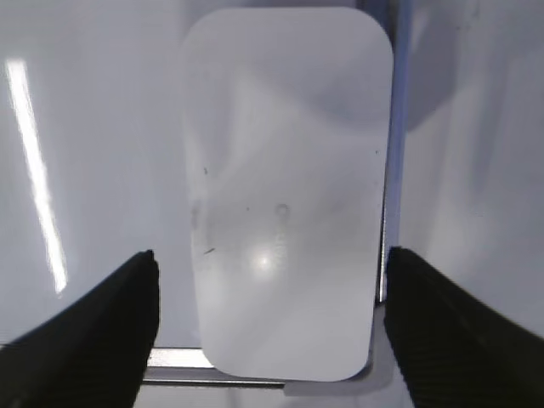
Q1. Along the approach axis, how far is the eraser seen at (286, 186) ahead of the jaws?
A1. The gripper's remaining advance to be level with the eraser seen at (286, 186) is 0.028 m.

